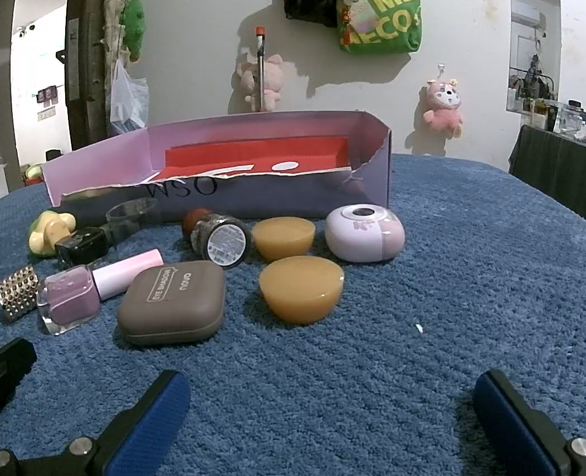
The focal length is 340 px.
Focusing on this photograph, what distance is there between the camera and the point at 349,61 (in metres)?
1.284

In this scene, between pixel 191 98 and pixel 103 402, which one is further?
pixel 191 98

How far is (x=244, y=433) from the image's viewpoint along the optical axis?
9.4cm

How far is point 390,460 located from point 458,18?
1615mm

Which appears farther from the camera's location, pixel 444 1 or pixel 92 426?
pixel 444 1

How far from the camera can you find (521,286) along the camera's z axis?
15.6 cm

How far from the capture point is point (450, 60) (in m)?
1.219

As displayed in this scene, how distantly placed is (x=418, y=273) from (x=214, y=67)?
1.468 m

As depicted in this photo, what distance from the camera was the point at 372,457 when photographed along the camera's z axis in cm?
8.2

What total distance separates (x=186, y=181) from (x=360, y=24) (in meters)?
1.174

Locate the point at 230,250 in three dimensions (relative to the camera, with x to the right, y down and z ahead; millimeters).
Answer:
(-36, 7, 193)

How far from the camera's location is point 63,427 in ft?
0.301

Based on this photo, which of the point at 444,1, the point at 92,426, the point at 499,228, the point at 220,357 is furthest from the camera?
the point at 444,1

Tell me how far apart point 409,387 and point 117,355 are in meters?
0.121

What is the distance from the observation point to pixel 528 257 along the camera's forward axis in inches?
7.37

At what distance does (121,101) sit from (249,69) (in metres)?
0.550

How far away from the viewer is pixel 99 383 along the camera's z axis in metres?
0.114

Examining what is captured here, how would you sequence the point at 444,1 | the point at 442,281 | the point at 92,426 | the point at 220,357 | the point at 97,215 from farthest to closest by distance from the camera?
1. the point at 444,1
2. the point at 97,215
3. the point at 442,281
4. the point at 220,357
5. the point at 92,426

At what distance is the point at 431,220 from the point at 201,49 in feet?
4.749

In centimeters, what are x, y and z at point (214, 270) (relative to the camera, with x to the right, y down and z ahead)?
(-3.7, 1.5, 15.8)

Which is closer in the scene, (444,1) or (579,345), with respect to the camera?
(579,345)

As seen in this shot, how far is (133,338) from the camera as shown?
0.426 feet

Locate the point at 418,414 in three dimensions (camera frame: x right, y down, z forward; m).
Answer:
(0.040, 0.057, 0.095)
